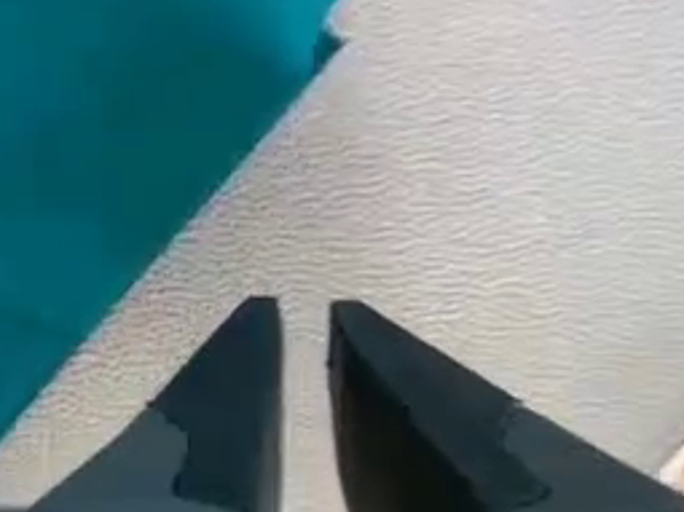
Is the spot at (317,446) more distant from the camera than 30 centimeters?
No.

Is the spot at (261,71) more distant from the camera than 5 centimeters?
Yes.

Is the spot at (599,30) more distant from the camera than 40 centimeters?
No.

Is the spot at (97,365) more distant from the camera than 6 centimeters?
Yes.

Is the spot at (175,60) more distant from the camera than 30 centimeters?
No.

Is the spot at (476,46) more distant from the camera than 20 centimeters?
No.

